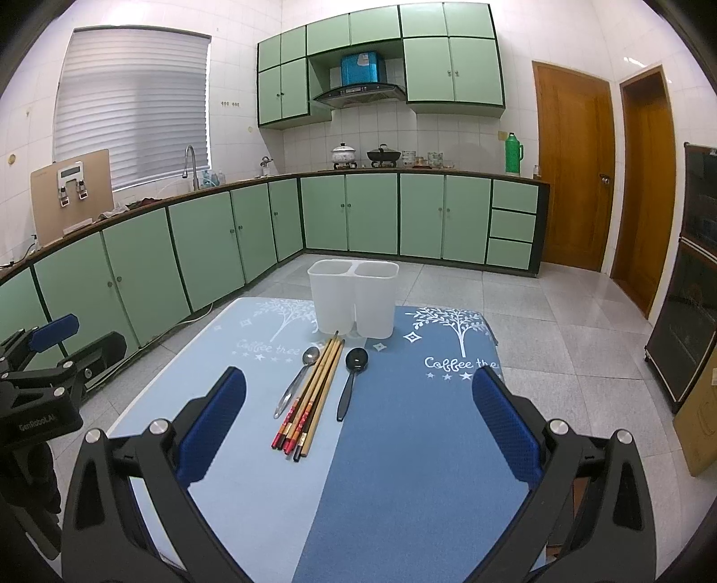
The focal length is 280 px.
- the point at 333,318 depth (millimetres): 494
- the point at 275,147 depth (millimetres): 2694
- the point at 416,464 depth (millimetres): 264
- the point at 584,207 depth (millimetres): 1901
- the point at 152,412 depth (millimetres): 312
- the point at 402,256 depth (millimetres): 2330
